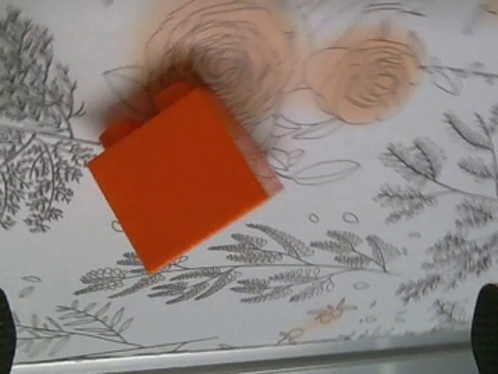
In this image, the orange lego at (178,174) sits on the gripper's left.
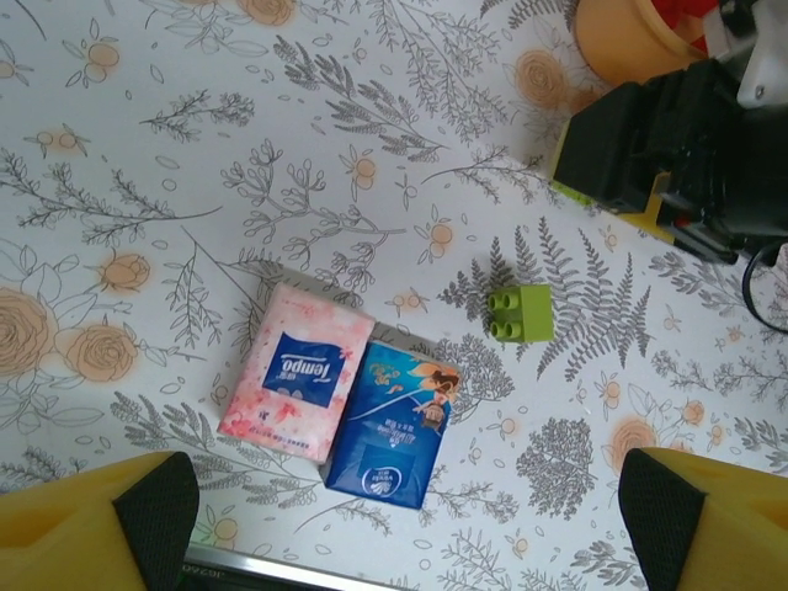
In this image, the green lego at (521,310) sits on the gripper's right.
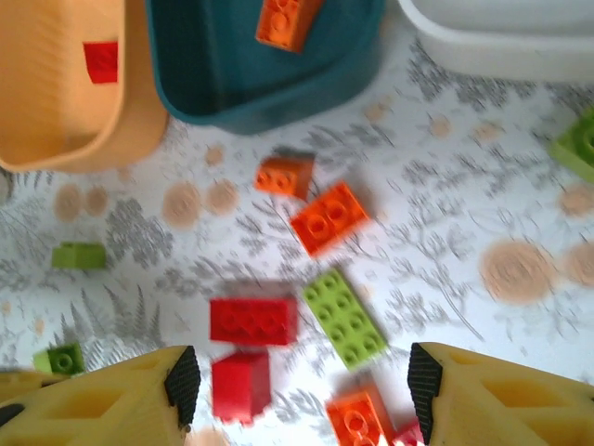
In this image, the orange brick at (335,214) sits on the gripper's right.
